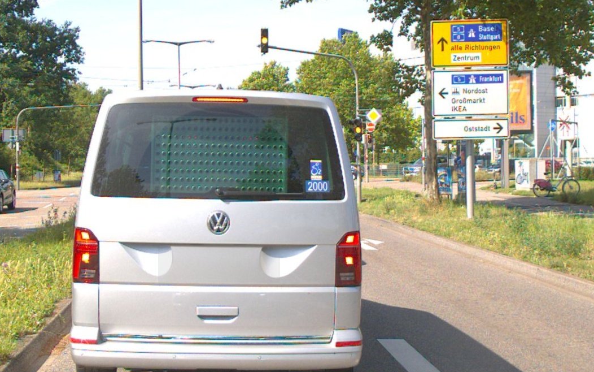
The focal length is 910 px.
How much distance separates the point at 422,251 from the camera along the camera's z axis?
17.1m

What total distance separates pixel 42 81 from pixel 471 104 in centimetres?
5850

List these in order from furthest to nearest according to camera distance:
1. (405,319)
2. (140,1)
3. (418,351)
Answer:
1. (140,1)
2. (405,319)
3. (418,351)

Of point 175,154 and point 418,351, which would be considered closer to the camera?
point 175,154

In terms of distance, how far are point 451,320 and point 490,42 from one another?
15409 mm

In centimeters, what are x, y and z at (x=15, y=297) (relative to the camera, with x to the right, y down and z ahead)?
(-266, 100, 849)

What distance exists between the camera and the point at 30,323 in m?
7.44

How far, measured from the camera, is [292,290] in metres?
5.40

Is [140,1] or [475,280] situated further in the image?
[140,1]

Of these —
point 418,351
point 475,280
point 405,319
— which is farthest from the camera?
point 475,280

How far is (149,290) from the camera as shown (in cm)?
531

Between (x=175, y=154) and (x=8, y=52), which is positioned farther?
(x=8, y=52)

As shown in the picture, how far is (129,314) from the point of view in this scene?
531cm

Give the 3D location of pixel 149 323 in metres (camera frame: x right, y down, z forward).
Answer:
(-0.87, 0.77, 5.32)

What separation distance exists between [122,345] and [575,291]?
802 cm

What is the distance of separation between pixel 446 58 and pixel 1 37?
5802 centimetres

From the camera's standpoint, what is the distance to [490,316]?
9647 millimetres

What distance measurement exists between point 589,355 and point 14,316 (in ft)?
15.5

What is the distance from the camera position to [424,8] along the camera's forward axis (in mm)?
27232

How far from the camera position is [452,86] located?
2373 cm

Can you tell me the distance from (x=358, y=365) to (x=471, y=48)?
19270mm

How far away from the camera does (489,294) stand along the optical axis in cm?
1129

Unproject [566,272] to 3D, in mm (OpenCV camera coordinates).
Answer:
(3620, 1102, 12619)
